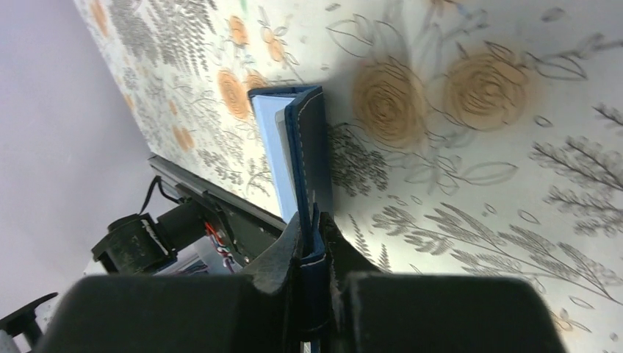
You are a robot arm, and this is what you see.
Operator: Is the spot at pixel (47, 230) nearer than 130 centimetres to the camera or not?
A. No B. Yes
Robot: B. Yes
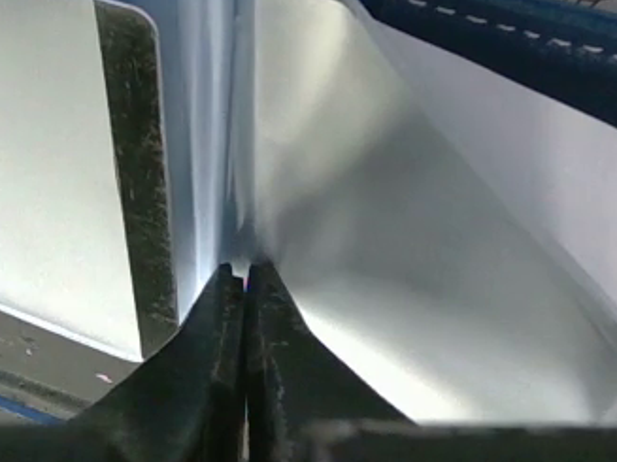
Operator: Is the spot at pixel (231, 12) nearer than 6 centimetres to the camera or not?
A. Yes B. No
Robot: B. No
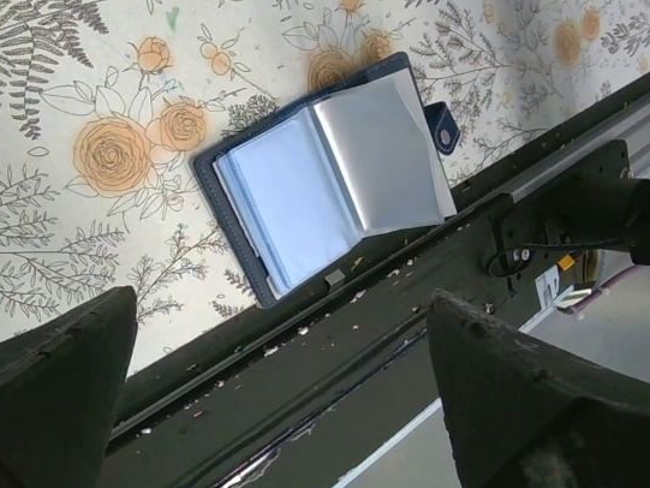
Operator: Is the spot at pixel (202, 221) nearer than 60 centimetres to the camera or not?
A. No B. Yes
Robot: B. Yes
